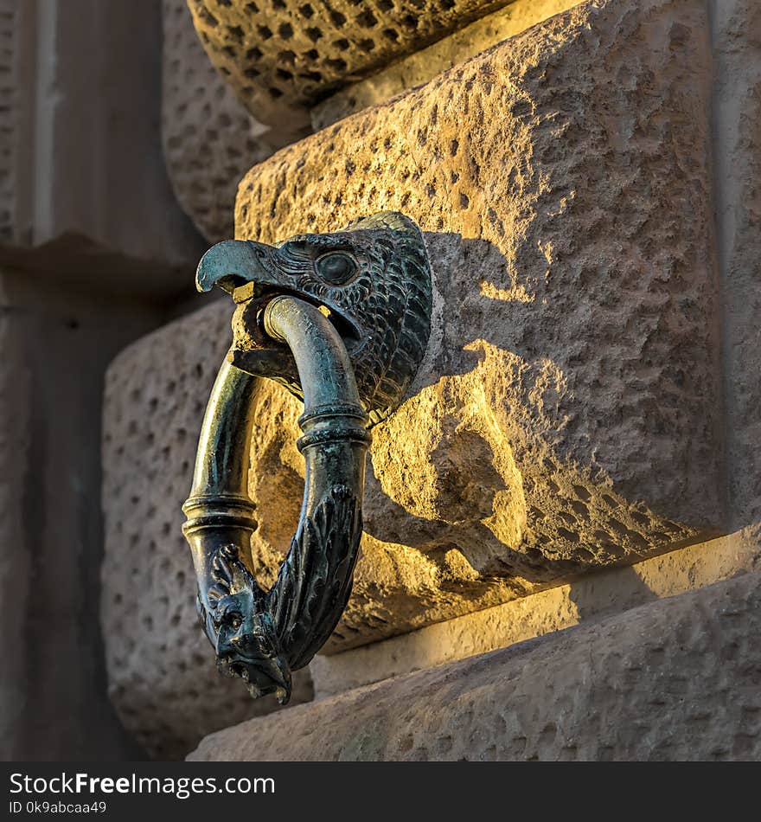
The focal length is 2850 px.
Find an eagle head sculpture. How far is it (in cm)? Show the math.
Location: (343, 291)
Endpoints: (196, 275), (430, 317)
Apparent span = √((430 − 196)² + (317 − 275)²) = 238 px
Physical span ≈ 19.0 cm
Distance = focal length × physical span ÷ apparent span = 2850 × 19.0 ÷ 238 = 227.5 cm
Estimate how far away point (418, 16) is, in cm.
246.3
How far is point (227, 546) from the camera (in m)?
2.221
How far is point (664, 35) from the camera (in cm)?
222.9
